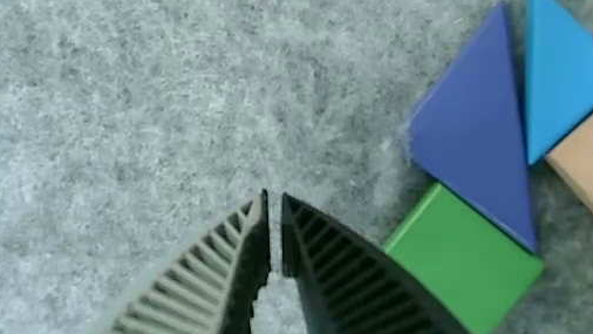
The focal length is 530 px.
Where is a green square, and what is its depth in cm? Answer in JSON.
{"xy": [464, 257], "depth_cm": 13.8}
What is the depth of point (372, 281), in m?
0.099
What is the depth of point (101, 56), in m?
0.157
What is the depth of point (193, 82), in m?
0.155
